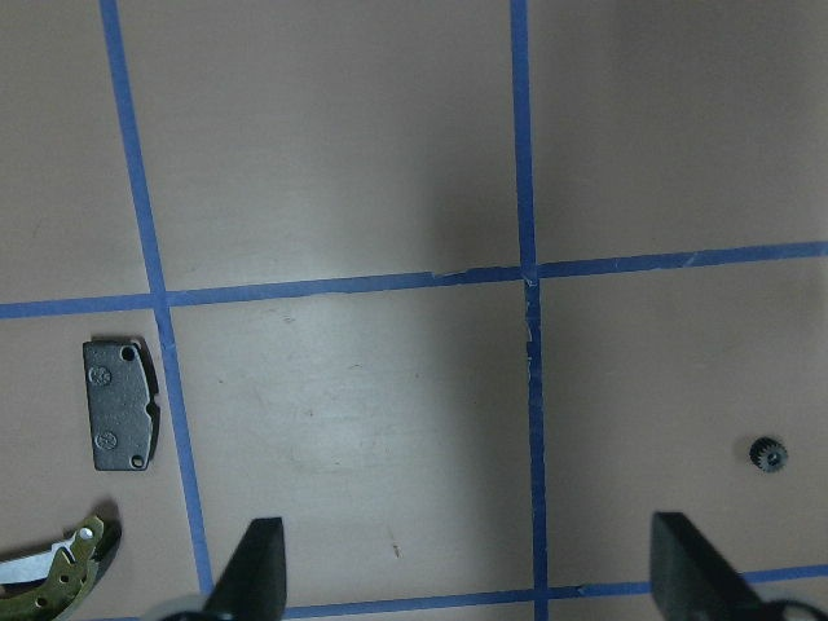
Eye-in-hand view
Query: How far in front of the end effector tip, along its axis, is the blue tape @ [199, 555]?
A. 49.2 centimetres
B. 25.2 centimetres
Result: B
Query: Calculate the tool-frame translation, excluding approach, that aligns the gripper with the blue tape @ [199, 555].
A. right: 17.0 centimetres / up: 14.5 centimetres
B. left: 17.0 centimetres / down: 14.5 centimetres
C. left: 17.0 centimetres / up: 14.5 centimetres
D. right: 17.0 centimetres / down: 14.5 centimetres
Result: B
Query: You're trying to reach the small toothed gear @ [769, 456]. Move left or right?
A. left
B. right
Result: B
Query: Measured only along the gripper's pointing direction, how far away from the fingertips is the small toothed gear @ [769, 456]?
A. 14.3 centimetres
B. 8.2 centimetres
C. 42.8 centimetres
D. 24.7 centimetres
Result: D
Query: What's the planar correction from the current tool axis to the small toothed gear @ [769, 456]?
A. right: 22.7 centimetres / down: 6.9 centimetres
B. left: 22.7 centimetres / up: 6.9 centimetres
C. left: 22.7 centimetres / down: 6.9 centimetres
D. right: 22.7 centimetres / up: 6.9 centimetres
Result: A
